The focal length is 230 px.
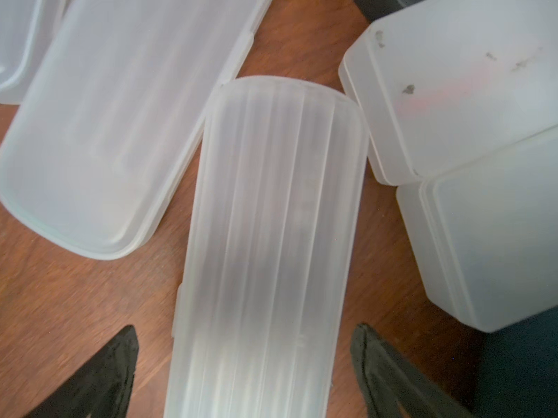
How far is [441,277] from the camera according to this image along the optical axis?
123mm

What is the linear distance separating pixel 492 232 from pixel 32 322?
0.765 ft

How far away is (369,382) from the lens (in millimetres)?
99

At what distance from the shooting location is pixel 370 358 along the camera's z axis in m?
0.098

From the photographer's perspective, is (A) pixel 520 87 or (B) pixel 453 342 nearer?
(A) pixel 520 87

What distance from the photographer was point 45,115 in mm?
98

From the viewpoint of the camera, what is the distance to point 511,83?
12.3 centimetres

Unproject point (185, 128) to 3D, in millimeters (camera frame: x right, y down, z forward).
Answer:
(-48, -38, 112)

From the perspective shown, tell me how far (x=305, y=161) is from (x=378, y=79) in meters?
0.048

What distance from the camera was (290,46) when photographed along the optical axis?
125 millimetres

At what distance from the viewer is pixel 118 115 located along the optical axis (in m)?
0.105

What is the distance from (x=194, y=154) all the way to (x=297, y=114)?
5.6 centimetres

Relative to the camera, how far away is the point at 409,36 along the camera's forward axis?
0.112 meters

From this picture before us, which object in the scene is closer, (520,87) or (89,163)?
(89,163)

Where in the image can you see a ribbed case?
(269, 235)

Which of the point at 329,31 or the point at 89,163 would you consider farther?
the point at 329,31

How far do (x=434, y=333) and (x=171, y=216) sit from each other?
15.5 cm

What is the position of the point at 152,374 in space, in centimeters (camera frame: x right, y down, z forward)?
(-6.8, 8.3, 11.9)
